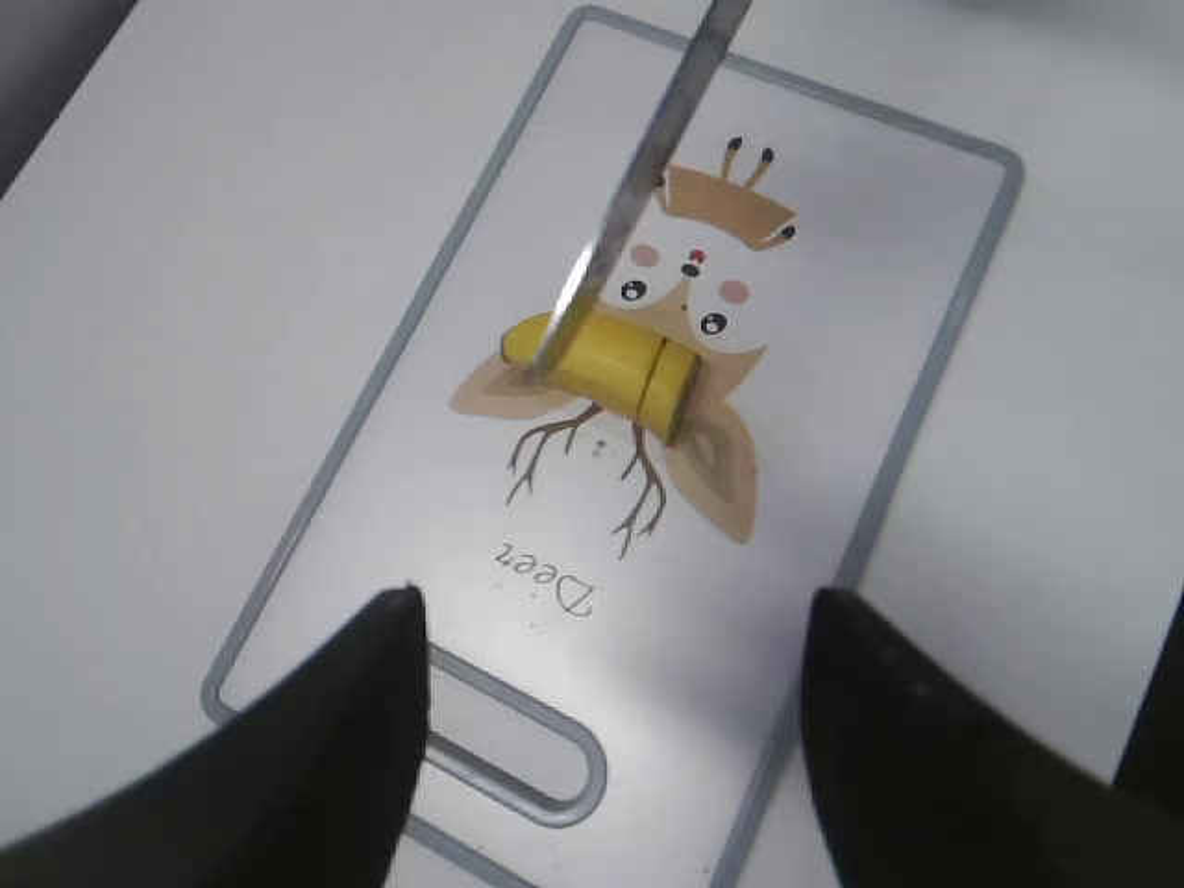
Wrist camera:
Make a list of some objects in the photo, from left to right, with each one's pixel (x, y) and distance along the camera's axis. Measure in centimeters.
- yellow toy vegetable: [635, 372], 35.9 cm
- white cutting board: [676, 652], 35.9 cm

